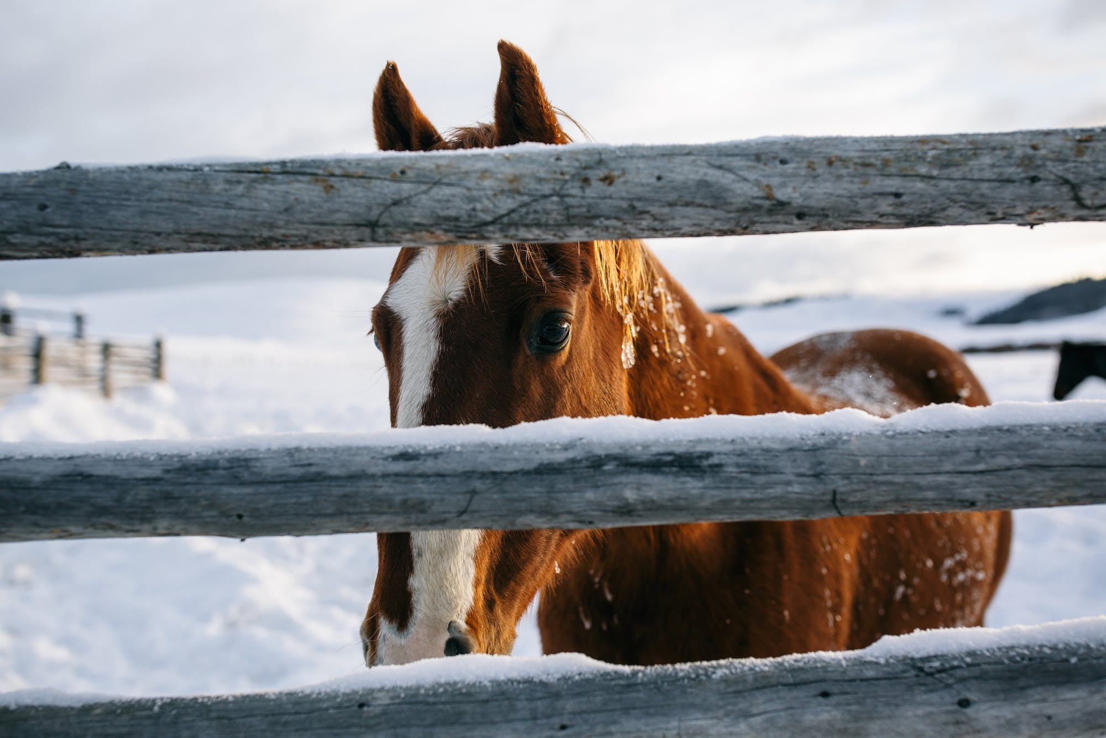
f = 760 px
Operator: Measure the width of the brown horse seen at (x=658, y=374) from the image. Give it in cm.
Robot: 56 cm
